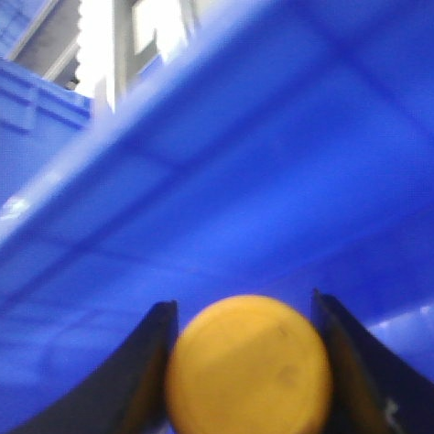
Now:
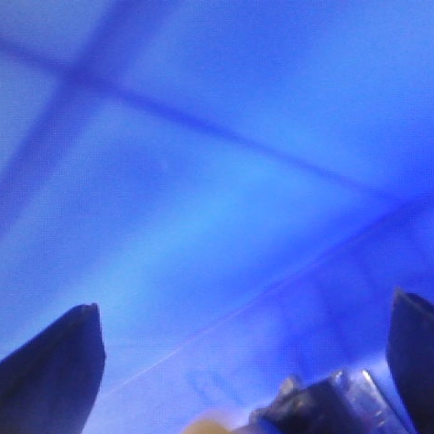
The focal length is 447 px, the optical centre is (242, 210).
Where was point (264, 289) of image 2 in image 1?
[348, 241]
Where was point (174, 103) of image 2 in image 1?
[373, 72]
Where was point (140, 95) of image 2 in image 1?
[357, 64]
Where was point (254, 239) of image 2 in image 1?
[365, 190]
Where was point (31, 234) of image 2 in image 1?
[239, 155]
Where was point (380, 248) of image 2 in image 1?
out of view
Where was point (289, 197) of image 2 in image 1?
[404, 157]
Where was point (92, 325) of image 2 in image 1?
on the gripper
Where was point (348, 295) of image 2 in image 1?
[421, 248]
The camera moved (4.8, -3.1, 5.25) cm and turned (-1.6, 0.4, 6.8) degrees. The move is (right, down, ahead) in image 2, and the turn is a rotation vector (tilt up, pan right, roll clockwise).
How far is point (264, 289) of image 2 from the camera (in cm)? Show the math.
Match in image 1: (348, 241)
Lens distortion: small
With the camera's turn undone = (348, 241) rotated by (1.6, -0.4, -6.8) degrees = (347, 216)
Parallax in x = 347 - 264 = 83 px
Pixels from centre = 347 - 242 = 105 px
Depth = (focal length * move right - pixels from centre * move ahead) / parallax = (447 * 4.8 - 105 * 5.25) / 83 = (2145.6 - 551.25) / 83 = 1594.35 / 83 = 19.2 cm
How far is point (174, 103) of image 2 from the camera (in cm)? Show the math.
Match in image 1: (373, 72)
Lens distortion: small
With the camera's turn undone = (373, 72) rotated by (1.6, -0.4, -6.8) degrees = (353, 44)
Parallax in x = 353 - 174 = 179 px
Pixels from centre = 353 - 242 = 111 px
Depth = (focal length * move right - pixels from centre * move ahead) / parallax = (447 * 4.8 - 111 * 5.25) / 179 = (2145.6 - 582.75) / 179 = 1562.85 / 179 = 8.7 cm
